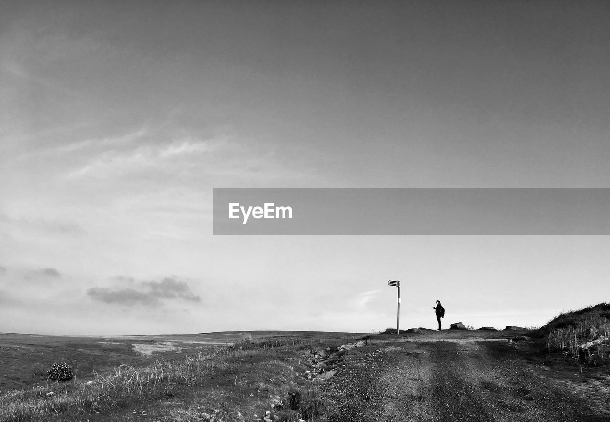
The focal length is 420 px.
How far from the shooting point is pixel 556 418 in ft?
51.7

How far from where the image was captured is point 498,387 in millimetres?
19531

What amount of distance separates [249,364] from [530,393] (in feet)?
44.8

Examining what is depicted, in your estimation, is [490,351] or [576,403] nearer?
[576,403]

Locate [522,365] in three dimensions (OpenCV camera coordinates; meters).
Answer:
(12.00, 8.54, 23.47)

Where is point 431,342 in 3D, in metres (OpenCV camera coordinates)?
(8.96, 9.28, 30.05)

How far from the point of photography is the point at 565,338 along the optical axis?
26.7m

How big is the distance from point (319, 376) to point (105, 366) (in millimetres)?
20910

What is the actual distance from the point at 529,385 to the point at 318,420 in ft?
34.7

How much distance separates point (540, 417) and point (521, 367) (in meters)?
7.74

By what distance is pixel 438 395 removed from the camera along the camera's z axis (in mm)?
18562

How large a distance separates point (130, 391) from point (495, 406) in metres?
14.5

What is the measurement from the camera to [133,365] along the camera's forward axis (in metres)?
32.8

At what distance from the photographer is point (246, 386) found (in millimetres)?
18250

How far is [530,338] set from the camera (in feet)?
104

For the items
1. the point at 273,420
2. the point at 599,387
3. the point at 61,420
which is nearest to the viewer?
the point at 61,420

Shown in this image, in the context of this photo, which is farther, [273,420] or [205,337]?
[205,337]

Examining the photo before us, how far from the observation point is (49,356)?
110ft

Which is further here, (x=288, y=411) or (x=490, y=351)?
(x=490, y=351)

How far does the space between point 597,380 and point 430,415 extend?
9.16m

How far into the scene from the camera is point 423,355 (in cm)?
2584

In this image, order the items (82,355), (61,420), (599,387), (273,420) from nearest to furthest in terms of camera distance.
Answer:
(61,420) < (273,420) < (599,387) < (82,355)

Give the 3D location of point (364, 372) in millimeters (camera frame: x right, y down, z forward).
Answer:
(3103, 8449, 22203)
